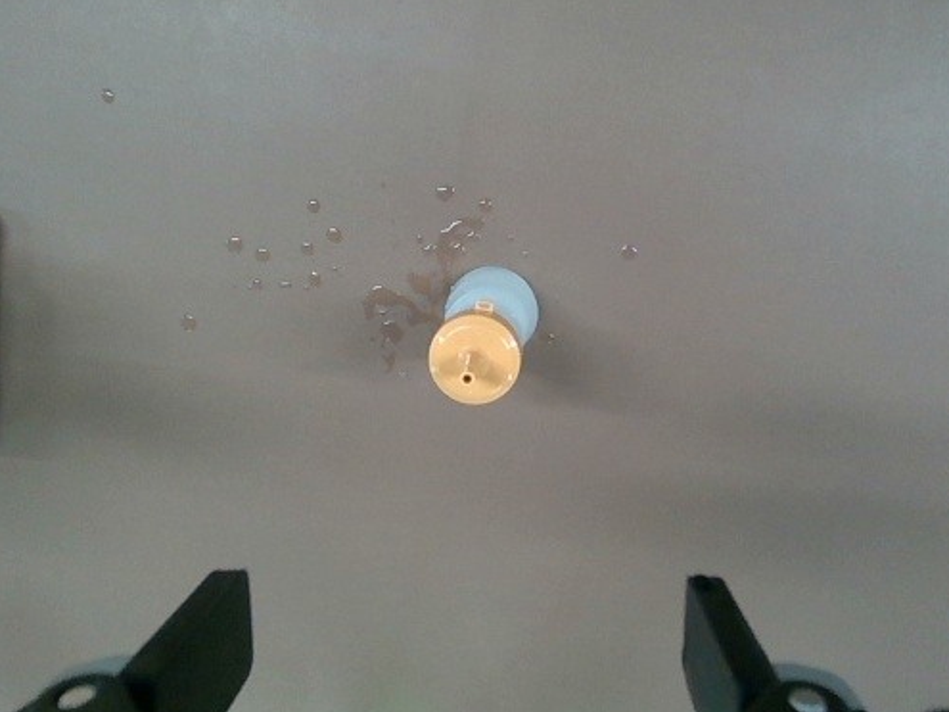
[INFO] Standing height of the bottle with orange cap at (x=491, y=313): 172 mm
